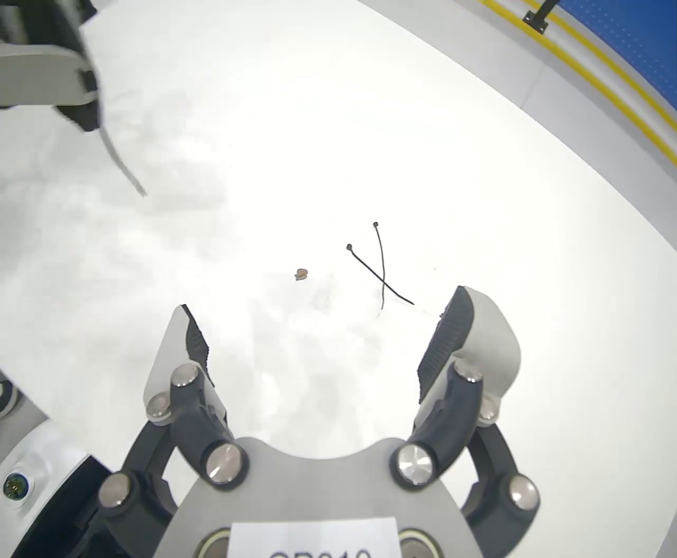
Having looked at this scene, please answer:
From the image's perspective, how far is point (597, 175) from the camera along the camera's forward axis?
0.32 m

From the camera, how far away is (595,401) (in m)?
0.26

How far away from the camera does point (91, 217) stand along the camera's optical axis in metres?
0.24

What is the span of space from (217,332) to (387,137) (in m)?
0.28

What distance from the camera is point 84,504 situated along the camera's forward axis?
433 millimetres

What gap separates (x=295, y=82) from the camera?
0.962ft

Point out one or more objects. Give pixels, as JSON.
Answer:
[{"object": "held zip tie", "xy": [124, 168]}]

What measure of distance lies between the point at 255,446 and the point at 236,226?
228 millimetres

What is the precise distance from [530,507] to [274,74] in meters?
0.39

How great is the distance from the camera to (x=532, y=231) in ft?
0.96

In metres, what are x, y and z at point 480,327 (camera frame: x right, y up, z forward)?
(0.048, -0.016, 0.080)

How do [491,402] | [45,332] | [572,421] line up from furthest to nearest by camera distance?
[572,421], [45,332], [491,402]

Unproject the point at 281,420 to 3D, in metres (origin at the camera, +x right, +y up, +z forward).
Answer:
(-0.043, -0.129, 0.228)

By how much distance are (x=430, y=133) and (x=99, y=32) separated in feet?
1.40

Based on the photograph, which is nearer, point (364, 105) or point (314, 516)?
point (314, 516)

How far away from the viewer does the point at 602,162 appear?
1104mm

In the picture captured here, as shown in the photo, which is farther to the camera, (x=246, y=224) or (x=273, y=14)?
(x=273, y=14)

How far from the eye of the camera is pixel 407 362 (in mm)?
249
